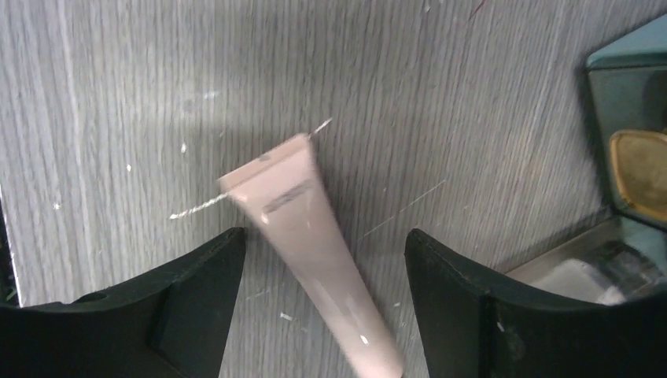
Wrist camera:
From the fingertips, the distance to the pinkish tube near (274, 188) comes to 30 mm.
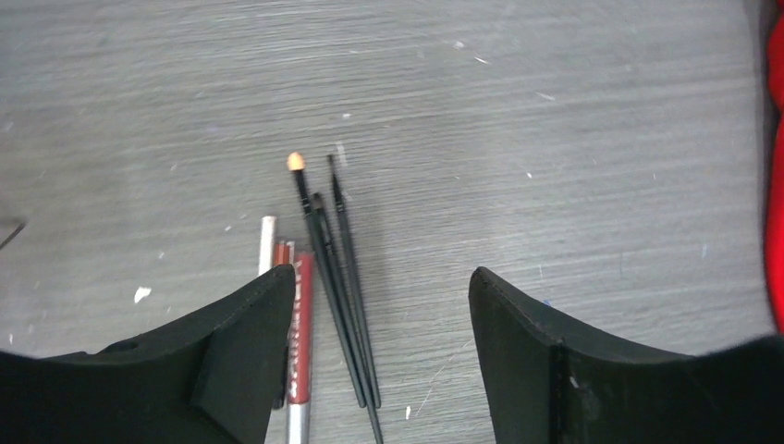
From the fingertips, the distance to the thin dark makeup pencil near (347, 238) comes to 106 mm.
